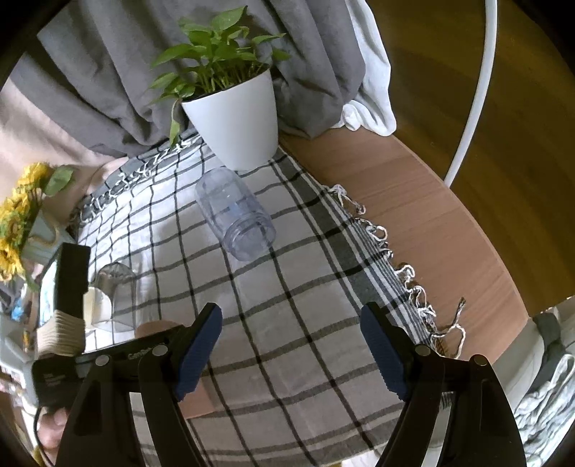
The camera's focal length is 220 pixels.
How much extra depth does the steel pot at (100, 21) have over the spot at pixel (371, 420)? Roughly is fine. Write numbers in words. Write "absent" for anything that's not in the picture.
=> absent
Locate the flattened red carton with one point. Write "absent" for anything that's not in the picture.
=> absent
